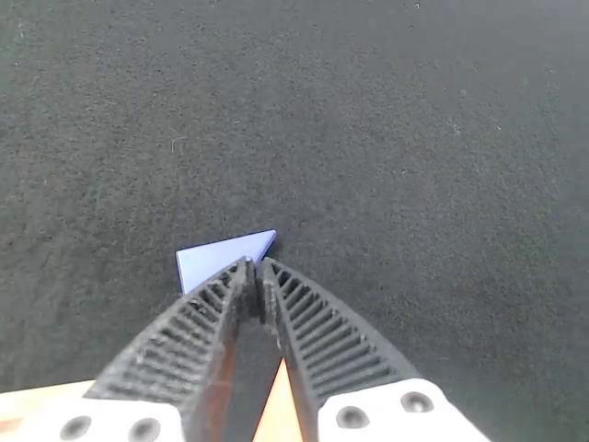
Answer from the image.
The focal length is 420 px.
Query: What depth does the camera see the dark blue triangle at (210, 261) at (m)? Use a full sentence.
Result: The distance from the camera to the dark blue triangle at (210, 261) comes out to 0.190 m.
Query: I'm checking: the spot at (59, 409) further than 0.14 m from the camera? Return a boolean.
Result: False
Query: Where along the depth axis is the spot at (378, 136), counting from the camera (m)? Use a full sentence.
Result: In this image, the depth of the spot at (378, 136) is roughly 0.239 m.
Query: Who is nearer to the camera, the spot at (417, 123) or the spot at (144, 428)? Use a full sentence.
Result: Comparing the spot at (417, 123) with the spot at (144, 428), the nearer to the camera is the spot at (144, 428).
Query: For this image, determine the depth of the spot at (372, 146). I need it in m. Use a full sentence.
Result: The range from the camera to the spot at (372, 146) is 0.236 m.
Query: How far is the dark blue triangle at (210, 261) to the spot at (498, 144) (m)? Use a full sentence.
Result: distance from the dark blue triangle at (210, 261) to the spot at (498, 144) is roughly 0.177 m
